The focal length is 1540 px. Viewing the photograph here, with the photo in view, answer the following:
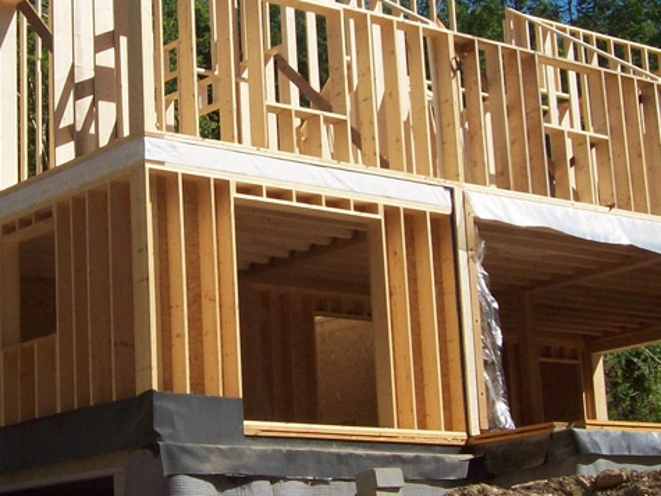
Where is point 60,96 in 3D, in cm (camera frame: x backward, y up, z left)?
(-1461, 145, 259)

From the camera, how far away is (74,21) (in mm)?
14648

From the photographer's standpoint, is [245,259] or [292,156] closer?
[292,156]

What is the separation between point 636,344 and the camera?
23822mm

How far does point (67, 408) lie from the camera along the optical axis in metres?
13.9

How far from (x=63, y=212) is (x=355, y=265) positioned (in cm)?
497

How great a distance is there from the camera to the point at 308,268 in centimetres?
1829

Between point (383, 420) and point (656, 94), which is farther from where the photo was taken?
point (656, 94)

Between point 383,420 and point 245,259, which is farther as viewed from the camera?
point 245,259

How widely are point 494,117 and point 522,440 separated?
414 cm

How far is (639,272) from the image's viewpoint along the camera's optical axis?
1976cm

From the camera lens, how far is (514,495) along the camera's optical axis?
39.7ft

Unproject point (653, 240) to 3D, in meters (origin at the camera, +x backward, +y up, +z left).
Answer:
(-17.74, 0.10, -3.61)

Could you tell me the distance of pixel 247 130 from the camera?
50.4ft

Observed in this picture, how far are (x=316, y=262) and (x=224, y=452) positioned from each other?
17.4 ft

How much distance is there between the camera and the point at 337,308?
64.1 feet

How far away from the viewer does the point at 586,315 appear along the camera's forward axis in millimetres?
22571

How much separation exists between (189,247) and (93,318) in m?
1.12

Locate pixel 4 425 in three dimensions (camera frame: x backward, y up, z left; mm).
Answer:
(-14490, -1678, 3073)

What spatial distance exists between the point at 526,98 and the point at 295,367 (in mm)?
4428

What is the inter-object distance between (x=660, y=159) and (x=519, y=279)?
2582mm
